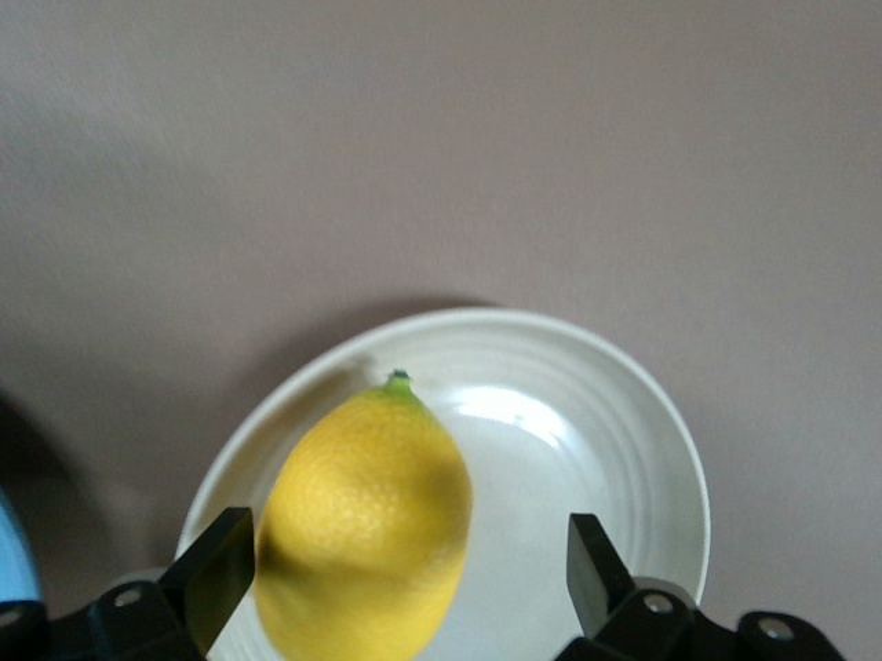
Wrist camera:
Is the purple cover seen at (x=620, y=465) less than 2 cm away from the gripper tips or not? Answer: I can't see the purple cover here.
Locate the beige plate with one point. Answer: (x=579, y=428)
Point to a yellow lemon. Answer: (x=365, y=522)
